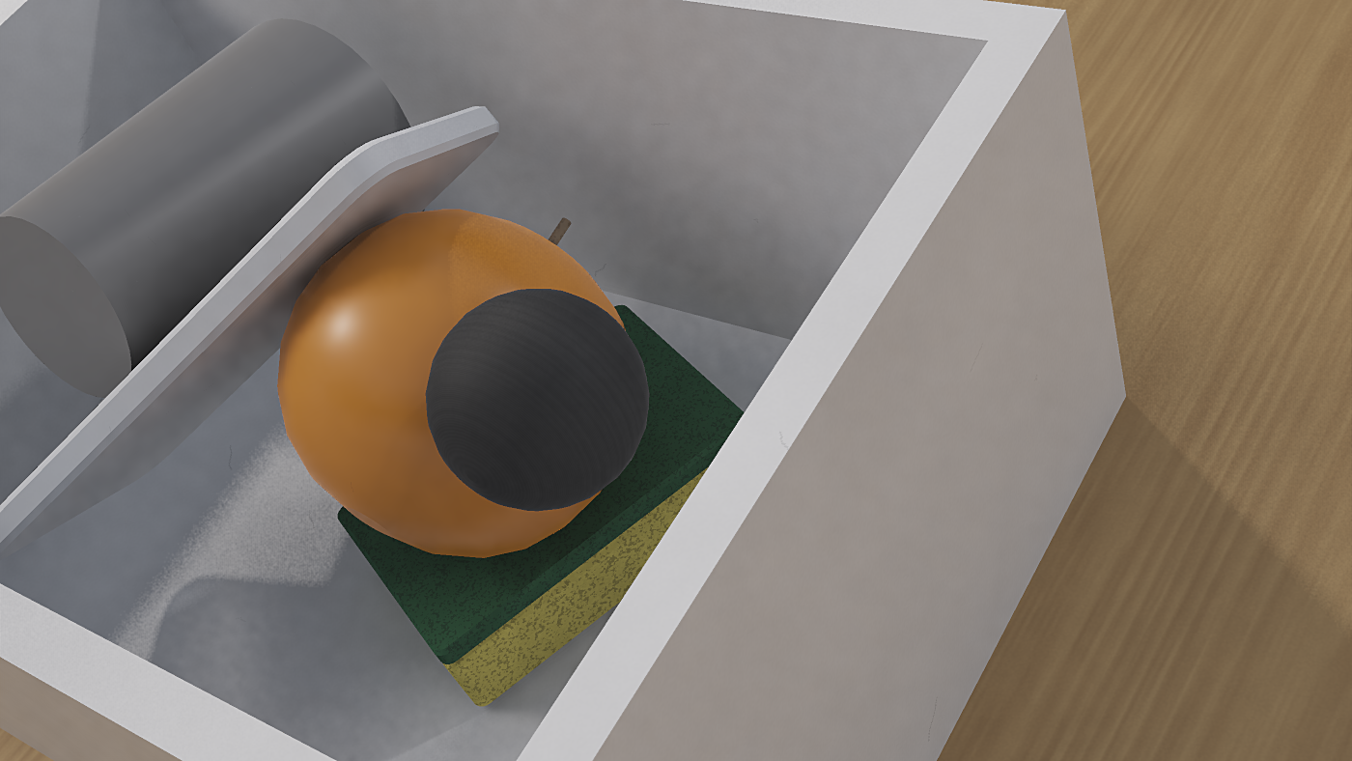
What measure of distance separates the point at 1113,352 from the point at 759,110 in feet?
0.335

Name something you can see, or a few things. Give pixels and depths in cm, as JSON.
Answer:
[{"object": "phone", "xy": [238, 323], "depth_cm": 34.9}]

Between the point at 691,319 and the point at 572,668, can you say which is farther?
the point at 691,319

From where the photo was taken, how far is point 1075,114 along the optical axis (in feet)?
1.069

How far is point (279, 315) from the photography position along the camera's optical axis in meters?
0.380

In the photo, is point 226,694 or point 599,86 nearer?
point 599,86

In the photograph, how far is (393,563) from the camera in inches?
15.45

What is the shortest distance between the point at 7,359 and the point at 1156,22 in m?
0.354

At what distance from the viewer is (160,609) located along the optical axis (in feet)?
1.460

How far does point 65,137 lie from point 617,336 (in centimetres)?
24.3

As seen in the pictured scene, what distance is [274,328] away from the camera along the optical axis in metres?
0.391

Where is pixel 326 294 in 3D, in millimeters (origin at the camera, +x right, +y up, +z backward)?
(-74, 18, -340)

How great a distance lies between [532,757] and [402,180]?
151 mm

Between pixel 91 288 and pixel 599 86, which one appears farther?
pixel 599 86

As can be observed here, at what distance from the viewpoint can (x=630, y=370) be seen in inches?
11.76

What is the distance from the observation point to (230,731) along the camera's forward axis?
258mm

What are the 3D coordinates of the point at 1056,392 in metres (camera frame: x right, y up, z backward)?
(0.084, -0.003, -0.355)

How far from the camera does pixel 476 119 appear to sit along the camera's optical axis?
1.224 ft
